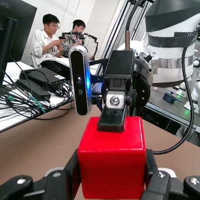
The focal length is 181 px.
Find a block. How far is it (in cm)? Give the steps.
Position in the image: (112, 163)
Opposite edges: (78, 157), (145, 157)
Apparent span = 145 - 78 = 67 px
Physical span ≈ 4.7 cm
Distance from the camera = focal length * physical span / apparent span = 181 * 4.7 / 67 = 12.7 cm
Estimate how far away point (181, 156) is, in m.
0.990
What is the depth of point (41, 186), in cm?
11.1
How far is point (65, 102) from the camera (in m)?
1.027
